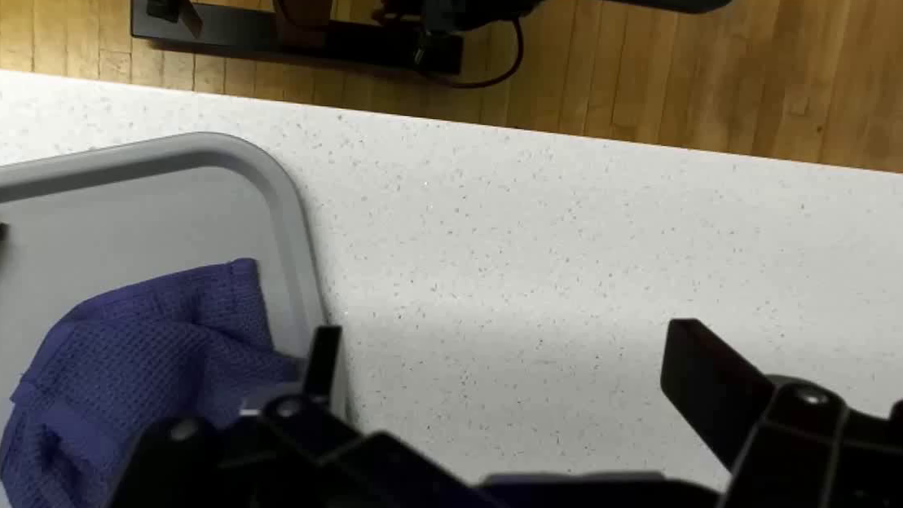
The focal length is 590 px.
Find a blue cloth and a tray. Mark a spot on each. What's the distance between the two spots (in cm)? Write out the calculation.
Blue cloth: pixel (156, 352), depth ≈ 34.4 cm
Tray: pixel (128, 214), depth ≈ 37.1 cm
Offset across the image ≈ 8.8 cm
Depth offset = 37.1 - 34.4 = 2.7 cm
Distance = √(offset across the image² + depth offset²) = √(8.8² + 2.7²) = 9.2 cm
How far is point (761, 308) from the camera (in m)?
0.448
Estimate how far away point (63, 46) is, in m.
1.157
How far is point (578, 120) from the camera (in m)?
1.315
